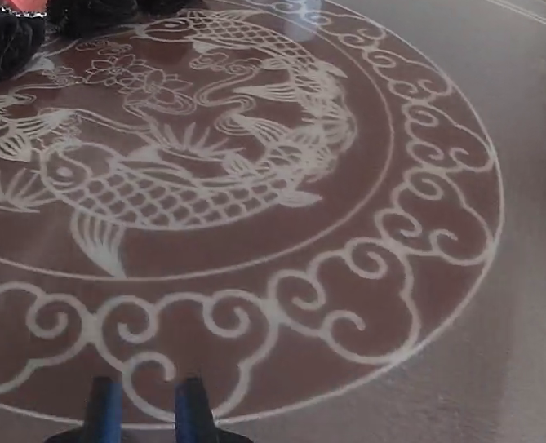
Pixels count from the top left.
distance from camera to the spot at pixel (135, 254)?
approximately 0.173 m

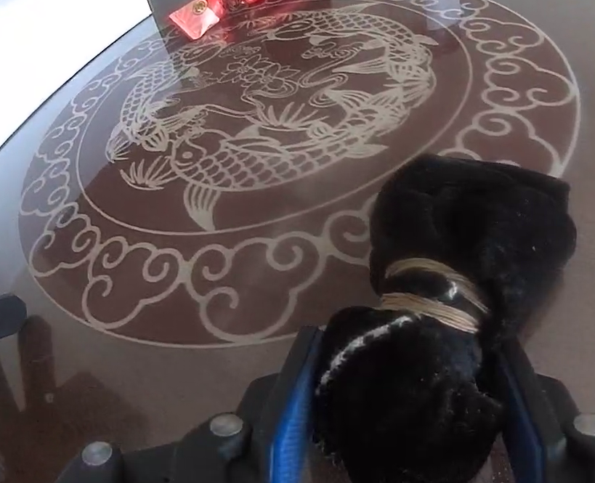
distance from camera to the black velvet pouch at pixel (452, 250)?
approximately 0.106 m

